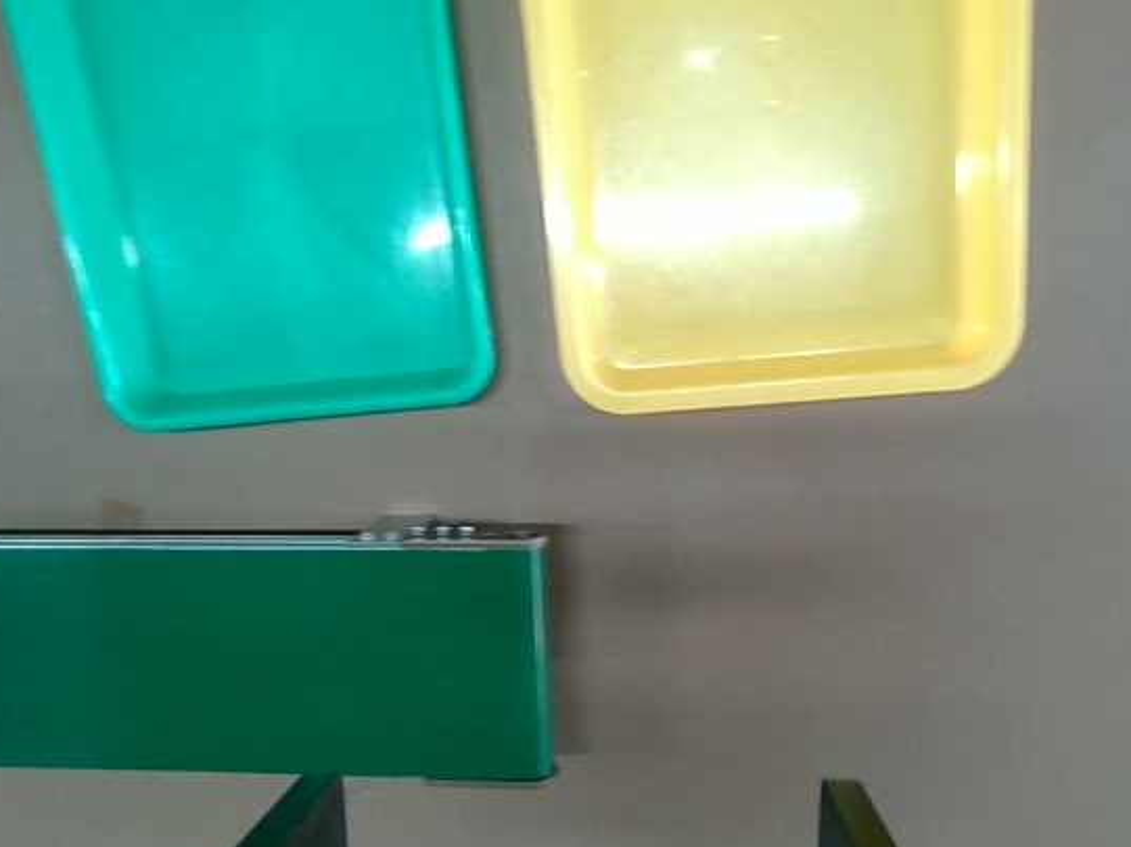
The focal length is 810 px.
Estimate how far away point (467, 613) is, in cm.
47.9
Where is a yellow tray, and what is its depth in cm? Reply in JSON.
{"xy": [785, 182], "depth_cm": 46.9}
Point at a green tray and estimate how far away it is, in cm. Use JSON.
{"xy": [254, 157], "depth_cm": 48.6}
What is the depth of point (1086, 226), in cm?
46.5
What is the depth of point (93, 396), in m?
0.530
